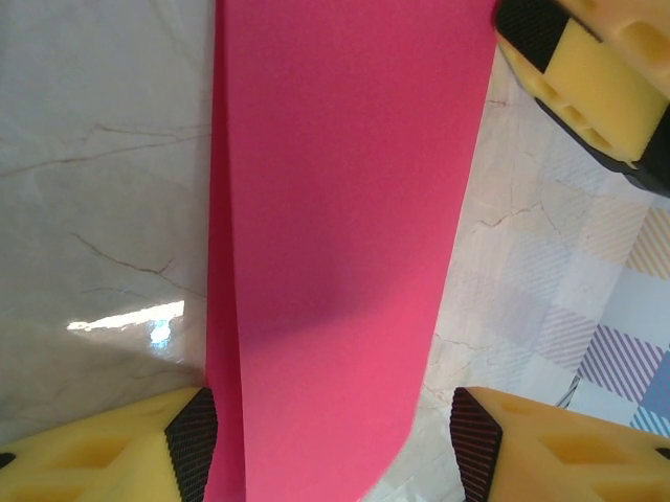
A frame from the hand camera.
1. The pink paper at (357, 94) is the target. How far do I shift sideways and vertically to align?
Go 0.6cm right and 6.4cm up.
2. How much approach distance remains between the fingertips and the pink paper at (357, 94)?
Around 3.1cm to go.
